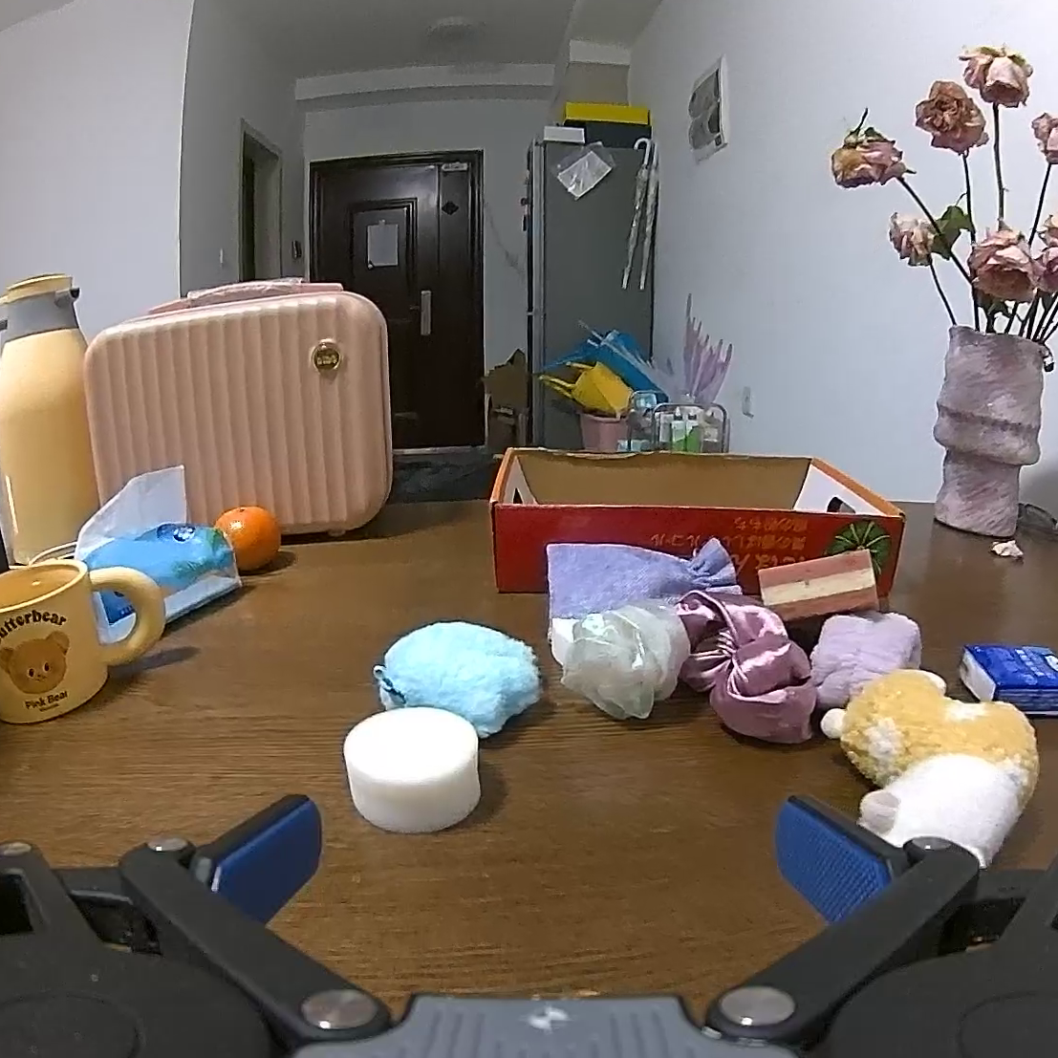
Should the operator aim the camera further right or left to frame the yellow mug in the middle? left
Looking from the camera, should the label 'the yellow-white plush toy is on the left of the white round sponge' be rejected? yes
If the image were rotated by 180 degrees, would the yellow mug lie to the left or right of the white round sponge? right
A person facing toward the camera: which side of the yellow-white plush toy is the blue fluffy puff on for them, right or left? right
